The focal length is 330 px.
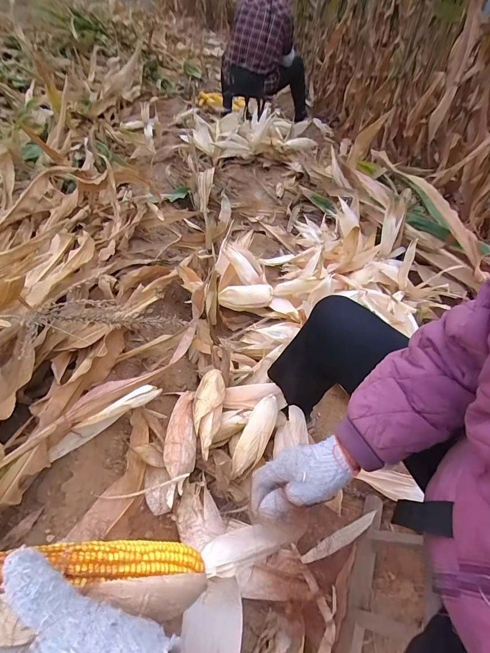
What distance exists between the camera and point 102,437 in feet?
2.439

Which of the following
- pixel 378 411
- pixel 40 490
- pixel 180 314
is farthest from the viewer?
pixel 180 314

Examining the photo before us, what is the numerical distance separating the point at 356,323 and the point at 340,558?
0.474m

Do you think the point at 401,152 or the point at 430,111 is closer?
the point at 430,111

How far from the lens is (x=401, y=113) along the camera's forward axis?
218.3 centimetres

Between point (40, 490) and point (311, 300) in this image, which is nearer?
point (40, 490)

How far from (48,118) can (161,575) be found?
9.062ft

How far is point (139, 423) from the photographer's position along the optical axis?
76.1 centimetres

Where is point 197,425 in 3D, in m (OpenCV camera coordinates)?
(-0.109, 0.227, 0.756)

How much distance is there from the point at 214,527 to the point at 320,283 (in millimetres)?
648

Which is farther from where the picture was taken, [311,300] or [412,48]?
[412,48]

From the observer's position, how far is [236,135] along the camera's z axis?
213.0 cm

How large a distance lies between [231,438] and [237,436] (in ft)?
0.050

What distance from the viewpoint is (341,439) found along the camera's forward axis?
15.87 inches

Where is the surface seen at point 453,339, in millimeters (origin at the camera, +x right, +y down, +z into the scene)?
(214, 13, 340)

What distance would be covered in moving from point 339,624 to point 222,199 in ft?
5.001

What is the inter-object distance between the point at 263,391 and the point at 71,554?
0.648 metres

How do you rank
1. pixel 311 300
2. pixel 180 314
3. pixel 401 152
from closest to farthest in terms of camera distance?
1. pixel 311 300
2. pixel 180 314
3. pixel 401 152

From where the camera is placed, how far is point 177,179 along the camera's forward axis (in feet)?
6.108

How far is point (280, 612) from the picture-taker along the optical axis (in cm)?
62.5

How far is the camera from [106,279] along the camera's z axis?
3.173 feet

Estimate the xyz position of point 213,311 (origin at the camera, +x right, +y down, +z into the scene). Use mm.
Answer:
(-96, -47, 1017)

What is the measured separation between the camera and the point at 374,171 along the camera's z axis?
5.282ft
